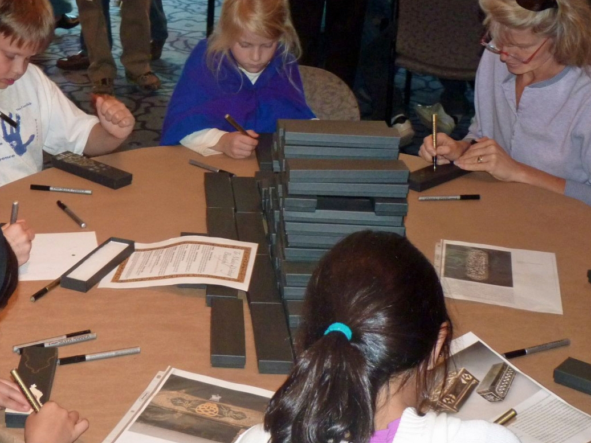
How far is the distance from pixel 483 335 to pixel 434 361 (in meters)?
0.44

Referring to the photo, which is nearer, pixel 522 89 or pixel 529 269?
pixel 529 269

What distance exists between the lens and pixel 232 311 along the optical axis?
4.76 feet

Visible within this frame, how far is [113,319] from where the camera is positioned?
1427mm

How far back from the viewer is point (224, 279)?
152cm

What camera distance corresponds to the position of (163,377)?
1284mm

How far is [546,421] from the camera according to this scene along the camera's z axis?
1257 mm

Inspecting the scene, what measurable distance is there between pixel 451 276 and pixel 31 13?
1369 mm

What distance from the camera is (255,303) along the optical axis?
57.7 inches

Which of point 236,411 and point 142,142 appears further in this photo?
point 142,142

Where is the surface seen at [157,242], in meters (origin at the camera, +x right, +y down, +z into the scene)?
(-0.31, 0.05, 1.67)

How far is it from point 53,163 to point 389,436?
1355 millimetres

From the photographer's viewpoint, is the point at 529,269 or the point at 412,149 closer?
the point at 529,269

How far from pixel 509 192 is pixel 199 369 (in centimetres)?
109

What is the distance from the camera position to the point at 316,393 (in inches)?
35.1

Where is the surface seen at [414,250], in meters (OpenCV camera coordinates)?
(0.16, 0.04, 1.02)

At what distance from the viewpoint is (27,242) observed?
5.11 feet

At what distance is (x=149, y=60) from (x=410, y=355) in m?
3.85

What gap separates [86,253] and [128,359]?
14.9 inches

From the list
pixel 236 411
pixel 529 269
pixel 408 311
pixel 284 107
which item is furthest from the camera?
pixel 284 107

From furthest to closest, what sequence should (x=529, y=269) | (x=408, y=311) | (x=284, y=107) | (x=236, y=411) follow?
(x=284, y=107), (x=529, y=269), (x=236, y=411), (x=408, y=311)

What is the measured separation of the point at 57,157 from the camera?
79.1 inches

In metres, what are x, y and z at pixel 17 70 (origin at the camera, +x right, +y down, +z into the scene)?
(-0.78, -0.43, 2.08)
